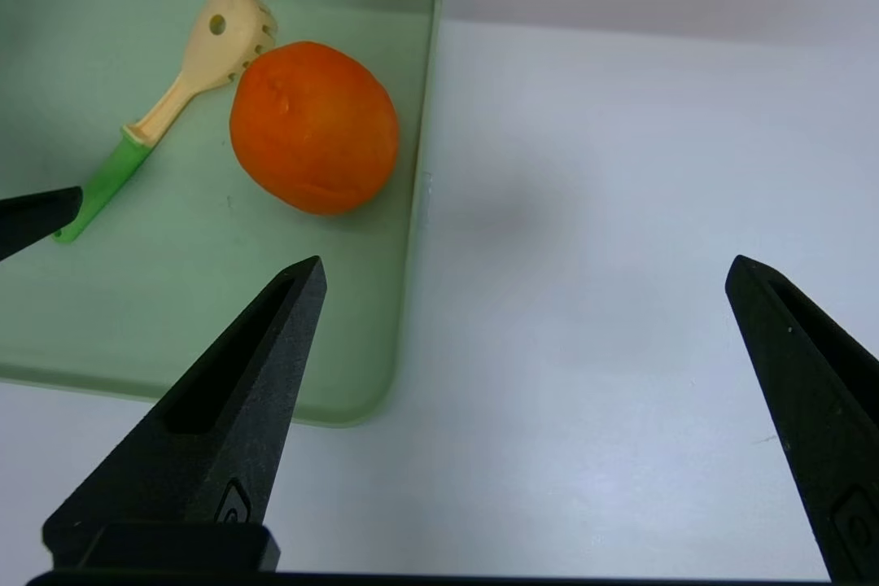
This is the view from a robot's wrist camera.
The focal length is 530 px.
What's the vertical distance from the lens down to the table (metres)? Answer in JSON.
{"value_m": 0.286}
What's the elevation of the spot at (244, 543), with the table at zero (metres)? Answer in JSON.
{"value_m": 0.231}
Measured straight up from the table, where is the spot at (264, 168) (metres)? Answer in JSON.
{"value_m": 0.067}
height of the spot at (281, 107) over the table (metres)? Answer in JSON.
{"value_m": 0.077}
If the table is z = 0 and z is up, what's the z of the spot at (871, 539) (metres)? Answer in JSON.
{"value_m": 0.211}
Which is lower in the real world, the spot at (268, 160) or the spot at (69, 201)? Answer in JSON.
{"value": "spot at (268, 160)"}
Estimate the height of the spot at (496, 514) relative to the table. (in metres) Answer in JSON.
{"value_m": 0.000}
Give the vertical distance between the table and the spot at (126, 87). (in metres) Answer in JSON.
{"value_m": 0.000}
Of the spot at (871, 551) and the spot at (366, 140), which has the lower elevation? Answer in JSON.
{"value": "spot at (366, 140)"}
